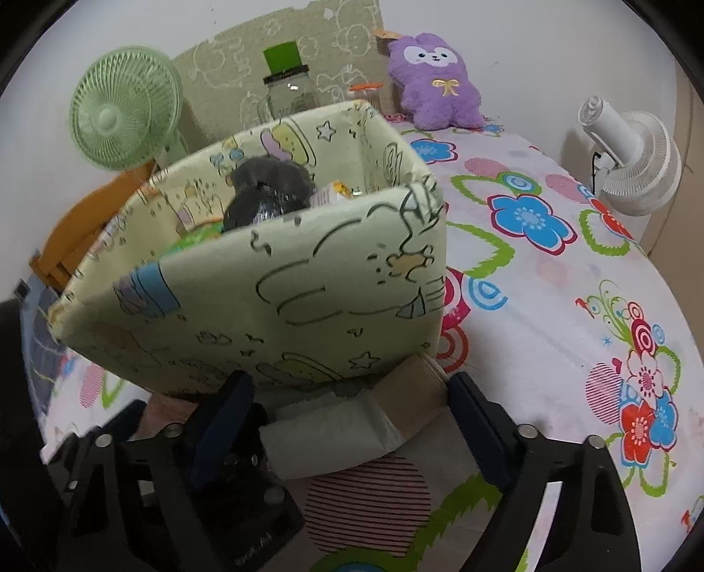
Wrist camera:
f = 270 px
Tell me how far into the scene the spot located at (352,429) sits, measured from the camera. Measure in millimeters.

105 mm

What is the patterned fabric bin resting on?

A table with a floral cloth

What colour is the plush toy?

Purple

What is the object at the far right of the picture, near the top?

A white fan

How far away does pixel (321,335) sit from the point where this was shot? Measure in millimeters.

95 mm

